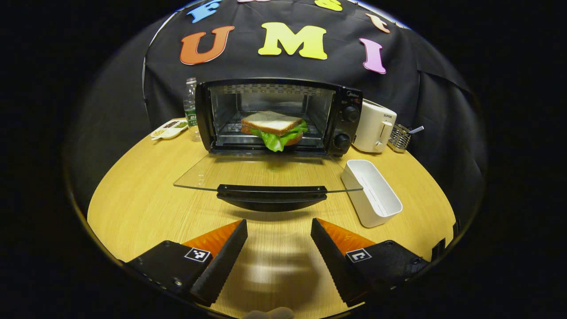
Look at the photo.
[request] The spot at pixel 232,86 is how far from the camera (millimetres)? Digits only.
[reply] 217
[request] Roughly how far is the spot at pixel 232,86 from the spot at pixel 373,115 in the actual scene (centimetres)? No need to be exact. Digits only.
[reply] 34
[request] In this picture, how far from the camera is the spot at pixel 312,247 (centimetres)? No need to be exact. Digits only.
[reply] 16
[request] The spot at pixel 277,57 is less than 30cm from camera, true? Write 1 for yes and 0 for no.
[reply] 0
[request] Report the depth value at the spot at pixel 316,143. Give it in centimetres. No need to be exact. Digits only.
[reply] 32
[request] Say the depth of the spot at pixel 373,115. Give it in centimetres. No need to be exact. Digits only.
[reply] 29
